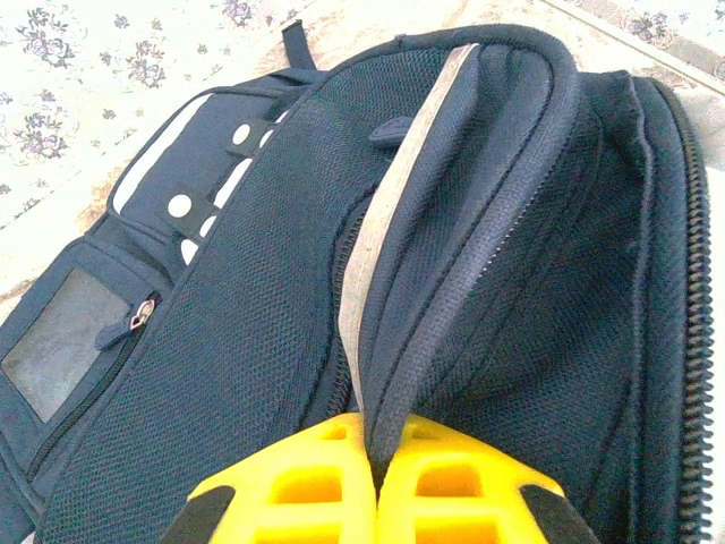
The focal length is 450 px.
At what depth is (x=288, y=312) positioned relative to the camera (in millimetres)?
131

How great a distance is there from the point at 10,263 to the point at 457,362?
17.38 inches

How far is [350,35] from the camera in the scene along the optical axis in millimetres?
481

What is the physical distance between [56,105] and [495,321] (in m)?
0.447

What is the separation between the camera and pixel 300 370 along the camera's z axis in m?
0.123

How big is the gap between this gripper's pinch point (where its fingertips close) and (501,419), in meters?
0.029

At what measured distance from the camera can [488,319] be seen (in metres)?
0.104

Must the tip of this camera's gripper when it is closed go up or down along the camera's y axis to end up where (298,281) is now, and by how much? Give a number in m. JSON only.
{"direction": "up", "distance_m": 0.032}

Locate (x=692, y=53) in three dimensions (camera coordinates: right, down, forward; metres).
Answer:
(0.333, -0.224, 0.451)

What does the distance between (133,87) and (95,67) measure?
0.040 meters

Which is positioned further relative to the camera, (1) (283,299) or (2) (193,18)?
(2) (193,18)

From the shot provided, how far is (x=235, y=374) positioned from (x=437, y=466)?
0.079 metres

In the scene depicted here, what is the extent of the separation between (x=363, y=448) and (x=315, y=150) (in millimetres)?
103

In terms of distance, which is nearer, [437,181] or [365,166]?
[437,181]

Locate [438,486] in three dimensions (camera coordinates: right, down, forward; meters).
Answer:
(0.011, 0.035, 0.071)

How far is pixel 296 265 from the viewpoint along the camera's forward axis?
0.445 ft

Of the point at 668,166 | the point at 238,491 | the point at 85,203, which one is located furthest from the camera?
the point at 85,203

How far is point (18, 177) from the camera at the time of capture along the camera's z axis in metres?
0.402

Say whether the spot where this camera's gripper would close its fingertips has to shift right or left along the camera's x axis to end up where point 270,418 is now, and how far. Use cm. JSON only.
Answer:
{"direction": "left", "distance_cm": 2.8}

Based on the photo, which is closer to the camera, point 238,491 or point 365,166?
point 238,491

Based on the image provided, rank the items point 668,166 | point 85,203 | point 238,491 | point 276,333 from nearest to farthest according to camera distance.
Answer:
1. point 238,491
2. point 668,166
3. point 276,333
4. point 85,203

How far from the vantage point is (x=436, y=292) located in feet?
0.244

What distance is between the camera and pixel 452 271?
0.074 m

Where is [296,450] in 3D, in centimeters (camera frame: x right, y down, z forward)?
(-1.2, 3.0, 7.4)

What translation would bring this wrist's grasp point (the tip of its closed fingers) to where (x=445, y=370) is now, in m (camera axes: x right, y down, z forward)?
(0.017, -0.013, 0.010)

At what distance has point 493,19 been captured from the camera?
481 mm
